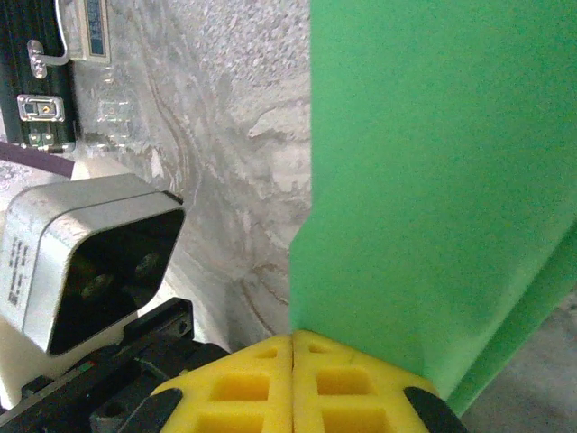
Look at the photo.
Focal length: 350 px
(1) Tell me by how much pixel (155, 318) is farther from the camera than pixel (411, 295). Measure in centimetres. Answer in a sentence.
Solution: I'd say 8.7 cm.
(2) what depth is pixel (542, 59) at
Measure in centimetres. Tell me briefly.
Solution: Approximately 5.2 cm.
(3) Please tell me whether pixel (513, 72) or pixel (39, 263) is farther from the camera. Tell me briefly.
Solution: Probably pixel (39, 263).
